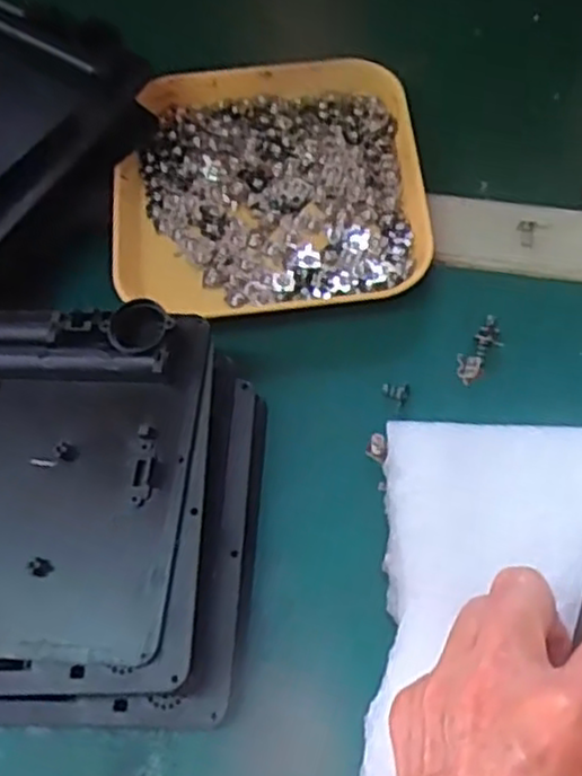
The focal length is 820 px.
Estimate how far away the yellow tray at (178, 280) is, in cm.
40.0
